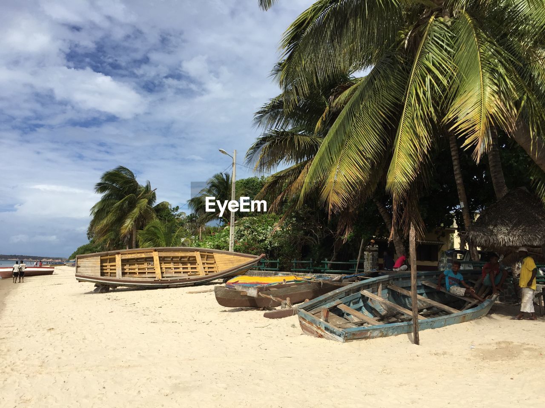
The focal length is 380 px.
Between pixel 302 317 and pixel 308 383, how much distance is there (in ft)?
6.59

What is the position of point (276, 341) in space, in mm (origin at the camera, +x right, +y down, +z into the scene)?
(66, 2494, 6840)

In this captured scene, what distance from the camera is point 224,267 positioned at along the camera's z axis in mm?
16000

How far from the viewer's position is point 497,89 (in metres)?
5.67

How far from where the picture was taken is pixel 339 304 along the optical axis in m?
7.29

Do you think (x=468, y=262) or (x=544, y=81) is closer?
(x=544, y=81)

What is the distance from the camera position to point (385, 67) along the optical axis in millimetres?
7660

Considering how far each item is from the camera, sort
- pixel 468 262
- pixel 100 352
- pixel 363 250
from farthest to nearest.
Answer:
pixel 363 250 → pixel 468 262 → pixel 100 352

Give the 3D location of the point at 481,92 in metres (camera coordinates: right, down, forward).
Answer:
(3.07, -1.64, 5.54)

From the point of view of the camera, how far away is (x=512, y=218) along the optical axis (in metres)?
8.20

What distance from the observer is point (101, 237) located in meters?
30.4

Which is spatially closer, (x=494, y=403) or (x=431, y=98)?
(x=494, y=403)

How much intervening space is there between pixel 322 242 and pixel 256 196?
13.2 ft

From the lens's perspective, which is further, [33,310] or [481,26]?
[33,310]

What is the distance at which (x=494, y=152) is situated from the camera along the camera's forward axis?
9.74m

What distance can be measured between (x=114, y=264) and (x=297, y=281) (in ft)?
28.0

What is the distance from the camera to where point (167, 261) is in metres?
15.6

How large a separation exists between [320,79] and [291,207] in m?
8.17

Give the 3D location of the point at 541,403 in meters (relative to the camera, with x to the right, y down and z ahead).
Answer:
(2.76, 2.05, 3.86)

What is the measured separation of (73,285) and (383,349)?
18888 millimetres

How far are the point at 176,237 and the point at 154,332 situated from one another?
629 inches

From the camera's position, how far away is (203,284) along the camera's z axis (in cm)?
1591

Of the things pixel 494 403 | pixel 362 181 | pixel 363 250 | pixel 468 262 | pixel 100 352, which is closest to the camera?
pixel 494 403
